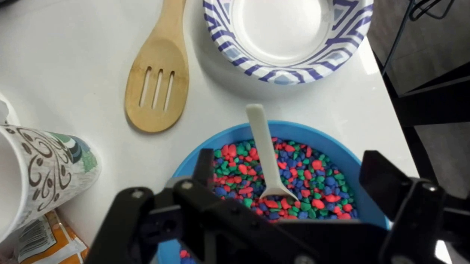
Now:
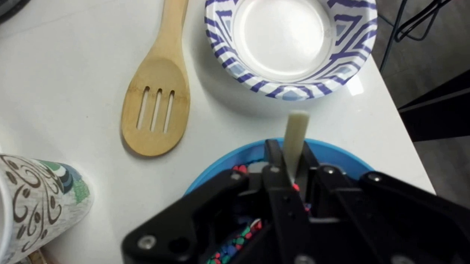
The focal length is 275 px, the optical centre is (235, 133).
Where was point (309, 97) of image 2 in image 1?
[300, 81]
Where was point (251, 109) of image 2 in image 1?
[246, 90]
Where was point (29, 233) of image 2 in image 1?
[43, 196]
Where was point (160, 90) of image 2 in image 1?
[161, 70]
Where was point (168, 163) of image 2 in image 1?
[167, 139]
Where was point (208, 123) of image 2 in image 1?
[206, 103]
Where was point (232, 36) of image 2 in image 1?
[230, 18]
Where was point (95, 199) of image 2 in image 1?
[102, 169]
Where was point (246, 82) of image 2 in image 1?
[241, 65]
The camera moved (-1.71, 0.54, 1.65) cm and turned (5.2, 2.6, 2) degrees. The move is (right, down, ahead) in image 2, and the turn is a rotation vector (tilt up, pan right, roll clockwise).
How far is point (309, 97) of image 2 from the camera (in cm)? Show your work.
Same point in image 1: (300, 81)
Lens distortion: small
With the camera's turn undone = (300, 81) rotated by (-5.2, -2.6, -2) degrees = (285, 105)
Shift in x = 285 - 309 = -24 px
Pixels from centre = 285 - 235 = 50 px
Depth = (focal length * move right - pixels from centre * move ahead) / shift = (275 * (-1.71) - 50 * 1.65) / (-24) = (-470.25 - 82.5) / (-24) = -552.75 / (-24) = 23.0 cm
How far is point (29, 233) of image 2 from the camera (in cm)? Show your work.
Same point in image 1: (43, 196)
Lens distortion: small
With the camera's turn undone = (43, 196) rotated by (-5.2, -2.6, -2) degrees = (21, 233)
Shift in x = 21 - 29 = -8 px, too small to triangulate
Depth by eye ≈ 15.9 cm
